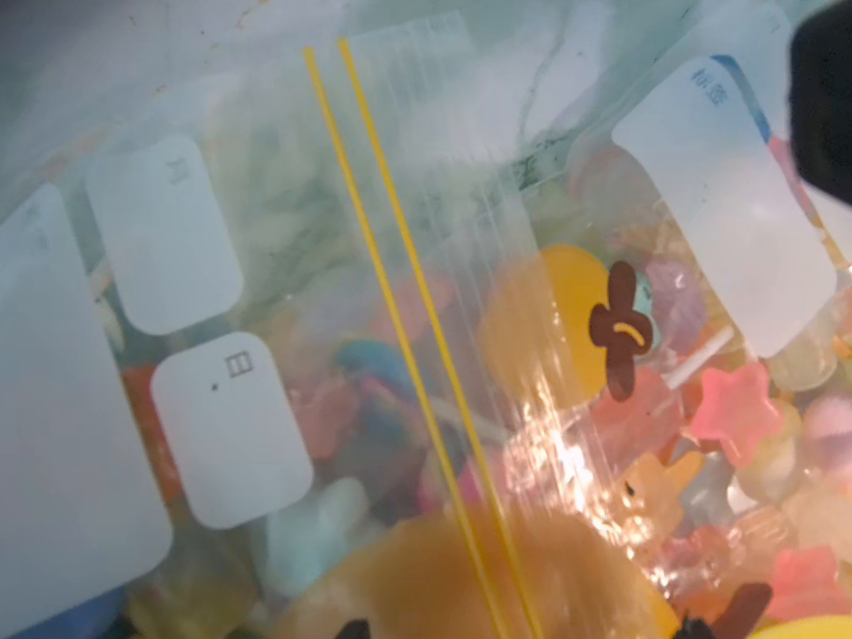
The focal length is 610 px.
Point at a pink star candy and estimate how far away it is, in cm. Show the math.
Pixel: (735, 419)
Edges: (718, 369), (749, 460)
Span in pixels = √((749 − 718)² + (460 − 369)²) = 96 px
Physical span ≈ 2.2 cm
Depth = focal length × physical span / span in pixels = 610 × 2.2 / 96 = 14.0 cm
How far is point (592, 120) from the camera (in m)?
0.145
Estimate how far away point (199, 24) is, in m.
0.126
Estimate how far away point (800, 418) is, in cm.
13.9
